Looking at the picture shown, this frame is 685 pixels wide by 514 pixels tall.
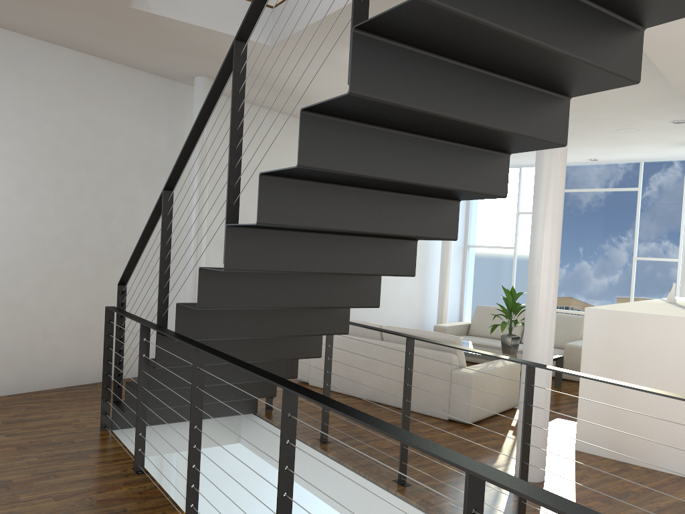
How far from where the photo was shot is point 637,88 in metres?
4.33

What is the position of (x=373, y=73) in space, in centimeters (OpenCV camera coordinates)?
(8, -52, 156)

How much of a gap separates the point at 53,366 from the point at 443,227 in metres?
3.18

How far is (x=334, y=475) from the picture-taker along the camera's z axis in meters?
3.15

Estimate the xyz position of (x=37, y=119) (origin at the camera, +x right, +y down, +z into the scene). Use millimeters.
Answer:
(-2073, -1038, 4025)

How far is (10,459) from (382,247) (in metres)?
2.06

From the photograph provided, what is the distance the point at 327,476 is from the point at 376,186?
1.80 m

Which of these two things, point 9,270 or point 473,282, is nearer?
point 9,270

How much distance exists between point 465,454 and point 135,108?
347 centimetres

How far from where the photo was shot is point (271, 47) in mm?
3893

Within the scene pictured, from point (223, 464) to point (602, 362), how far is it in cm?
350

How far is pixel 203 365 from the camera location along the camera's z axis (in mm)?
2227

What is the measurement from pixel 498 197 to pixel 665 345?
164 centimetres

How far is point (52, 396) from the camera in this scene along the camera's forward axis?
4.03m

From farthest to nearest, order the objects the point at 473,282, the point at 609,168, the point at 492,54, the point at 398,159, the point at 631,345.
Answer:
1. the point at 473,282
2. the point at 609,168
3. the point at 631,345
4. the point at 398,159
5. the point at 492,54

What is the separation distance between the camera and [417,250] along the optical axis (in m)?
7.83

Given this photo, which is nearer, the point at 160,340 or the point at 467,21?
the point at 467,21

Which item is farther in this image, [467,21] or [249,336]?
[249,336]

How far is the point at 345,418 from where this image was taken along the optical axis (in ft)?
12.8

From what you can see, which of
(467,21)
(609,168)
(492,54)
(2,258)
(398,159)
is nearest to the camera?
(467,21)

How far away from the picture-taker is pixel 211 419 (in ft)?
13.1

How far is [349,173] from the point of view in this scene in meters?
1.83

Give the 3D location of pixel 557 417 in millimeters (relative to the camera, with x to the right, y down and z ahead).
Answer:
(1532, 1030, 4223)
